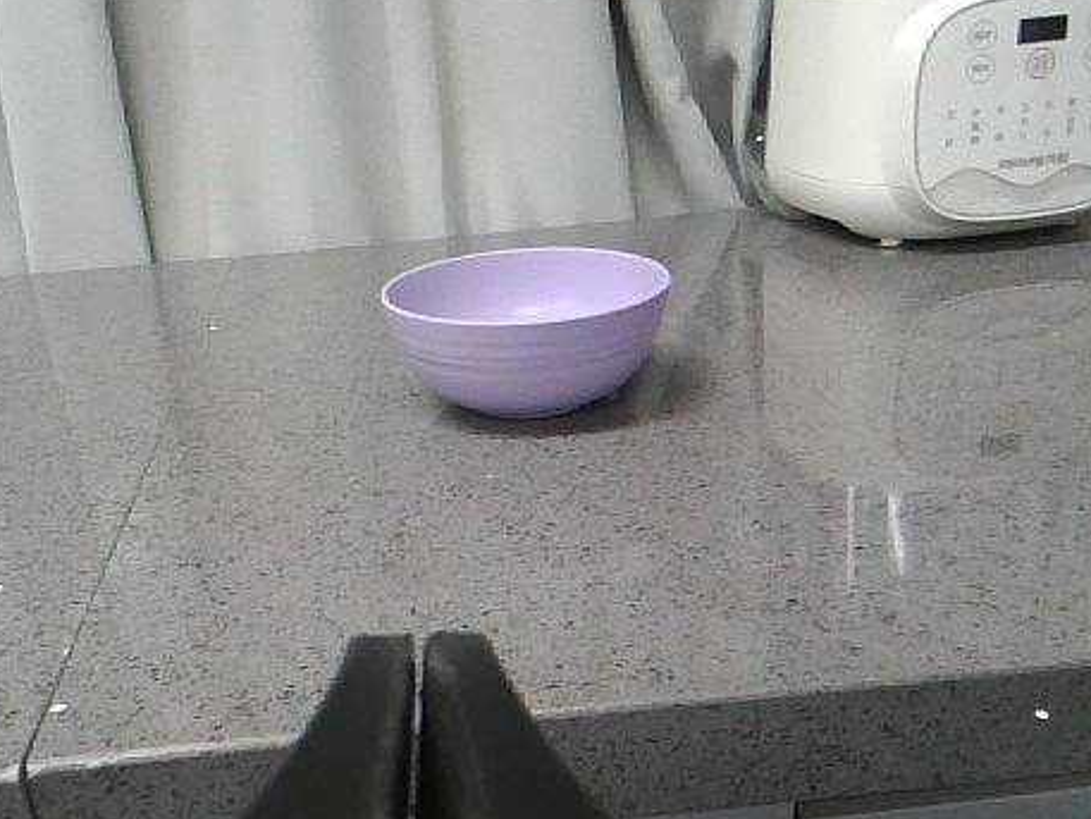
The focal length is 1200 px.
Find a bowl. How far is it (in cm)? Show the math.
Pixel: (521, 333)
Edges: (395, 333), (655, 333)
Apparent size = 655 - 395 = 260 px
Physical size ≈ 11.5 cm
Distance from the camera = focal length · physical size / apparent size = 1200 · 11.5 / 260 = 53.1 cm
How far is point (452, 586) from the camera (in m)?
0.415
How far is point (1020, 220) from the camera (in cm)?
75.5
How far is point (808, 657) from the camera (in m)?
0.358
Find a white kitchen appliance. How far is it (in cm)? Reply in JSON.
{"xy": [960, 63], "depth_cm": 71.1}
